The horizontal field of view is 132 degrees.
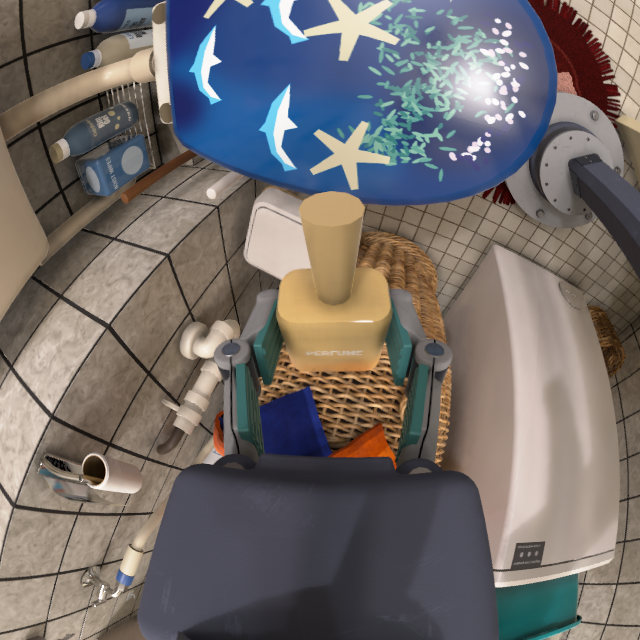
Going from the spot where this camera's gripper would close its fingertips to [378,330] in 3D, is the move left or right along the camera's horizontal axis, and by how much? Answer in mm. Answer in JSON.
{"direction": "right", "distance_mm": 19}

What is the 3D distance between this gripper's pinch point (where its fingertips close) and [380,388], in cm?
33.8

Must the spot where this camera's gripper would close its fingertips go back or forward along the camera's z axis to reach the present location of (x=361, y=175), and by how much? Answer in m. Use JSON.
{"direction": "forward", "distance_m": 0.136}

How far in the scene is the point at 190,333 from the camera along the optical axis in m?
0.510

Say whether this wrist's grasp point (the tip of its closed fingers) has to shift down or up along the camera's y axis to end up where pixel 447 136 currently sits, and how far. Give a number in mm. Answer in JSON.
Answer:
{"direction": "up", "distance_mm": 177}

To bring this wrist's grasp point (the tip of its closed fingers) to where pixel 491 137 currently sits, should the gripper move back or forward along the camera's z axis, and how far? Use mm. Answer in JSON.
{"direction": "forward", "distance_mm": 52}

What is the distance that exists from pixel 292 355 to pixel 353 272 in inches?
2.31

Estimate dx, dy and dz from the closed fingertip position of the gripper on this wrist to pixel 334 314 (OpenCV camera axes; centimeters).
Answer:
(-0.1, -0.4, -2.0)

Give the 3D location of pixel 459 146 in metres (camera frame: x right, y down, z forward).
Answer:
(0.135, -0.168, 0.209)

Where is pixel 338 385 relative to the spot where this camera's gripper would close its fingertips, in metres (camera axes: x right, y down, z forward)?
(0.023, 0.105, 0.307)

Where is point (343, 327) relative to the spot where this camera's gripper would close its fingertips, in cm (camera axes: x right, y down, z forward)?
(0.3, 0.2, -1.9)

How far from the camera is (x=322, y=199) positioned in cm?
9.0

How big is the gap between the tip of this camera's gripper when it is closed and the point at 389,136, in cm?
21.3

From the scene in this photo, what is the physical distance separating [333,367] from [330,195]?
9.2 cm

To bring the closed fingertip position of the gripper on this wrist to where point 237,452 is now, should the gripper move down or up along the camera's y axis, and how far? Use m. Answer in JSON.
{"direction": "down", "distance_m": 0.039}

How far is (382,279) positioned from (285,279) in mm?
46

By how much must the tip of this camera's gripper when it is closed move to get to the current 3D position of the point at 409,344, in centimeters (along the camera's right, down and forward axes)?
(2.7, 0.8, -3.3)

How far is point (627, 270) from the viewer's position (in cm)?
49.8

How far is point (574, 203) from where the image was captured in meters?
0.406

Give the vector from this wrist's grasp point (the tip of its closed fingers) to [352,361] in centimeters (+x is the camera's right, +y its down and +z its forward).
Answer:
(1.0, 2.0, 0.8)
